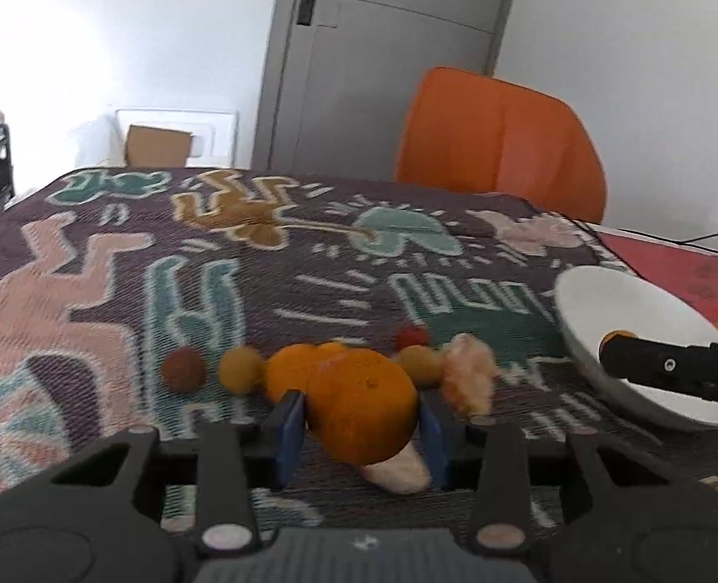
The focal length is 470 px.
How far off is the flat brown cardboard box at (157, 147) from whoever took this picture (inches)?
around 59.9 inches
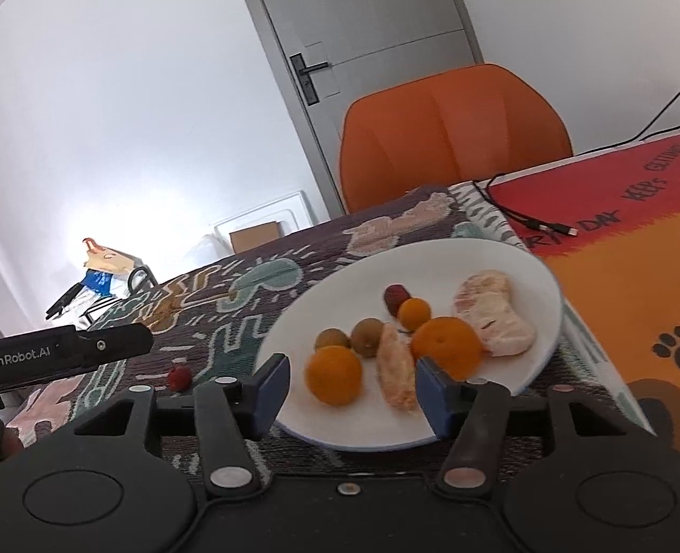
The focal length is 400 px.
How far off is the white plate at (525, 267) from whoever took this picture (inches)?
around 10.0 inches
